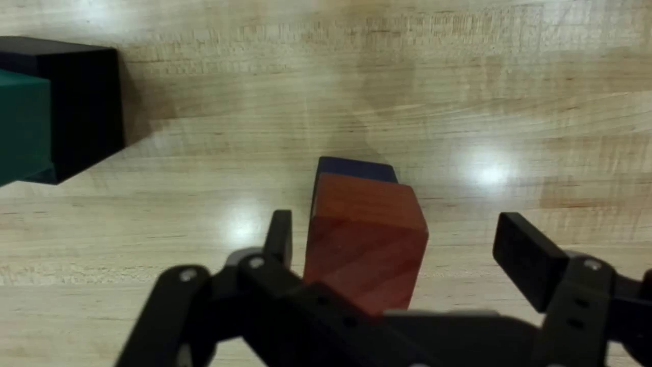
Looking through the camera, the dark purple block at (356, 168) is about 23 cm away.
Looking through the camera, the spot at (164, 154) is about 26 cm away.
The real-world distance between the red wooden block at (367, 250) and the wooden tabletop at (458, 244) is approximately 14 cm.
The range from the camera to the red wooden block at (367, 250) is 16 cm.
